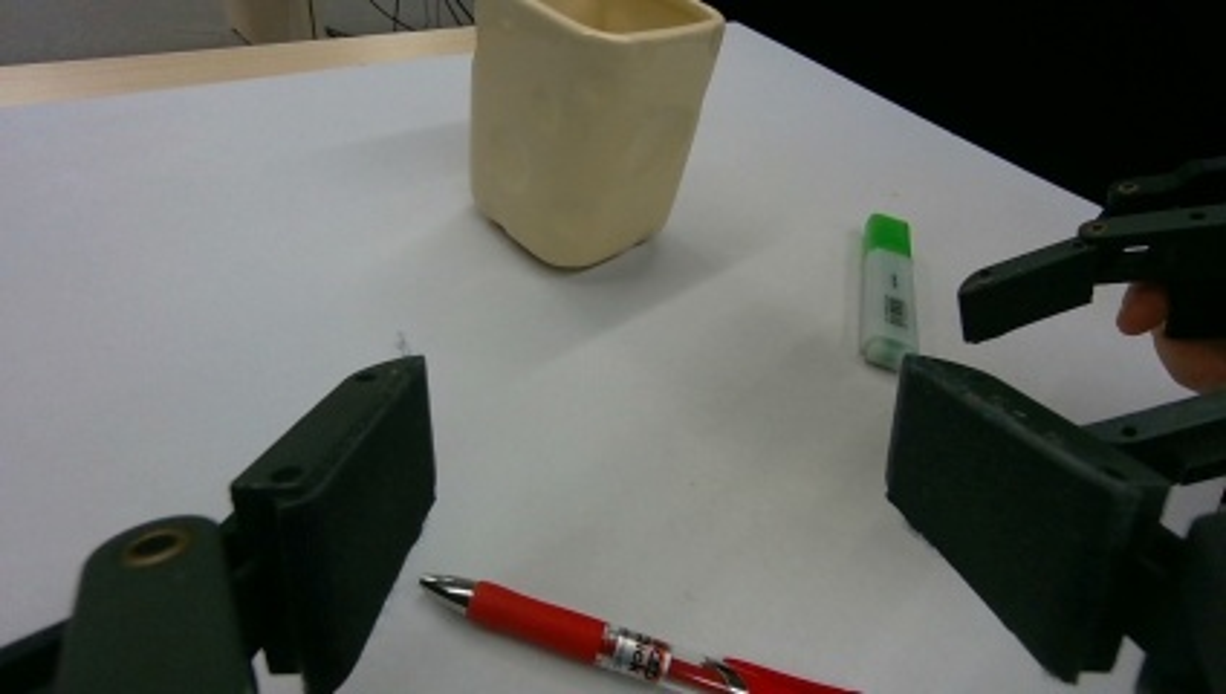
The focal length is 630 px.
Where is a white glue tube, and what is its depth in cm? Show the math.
Location: (886, 290)
Opposite edges: (863, 292), (912, 292)
Span in the image = 912 - 863 = 49 px
Actual span: about 2.4 cm
Distance = focal length * actual span / span in the image = 630 * 2.4 / 49 = 30.9 cm
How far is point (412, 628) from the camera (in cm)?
17.6
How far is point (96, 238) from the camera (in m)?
0.259
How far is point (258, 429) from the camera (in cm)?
21.1
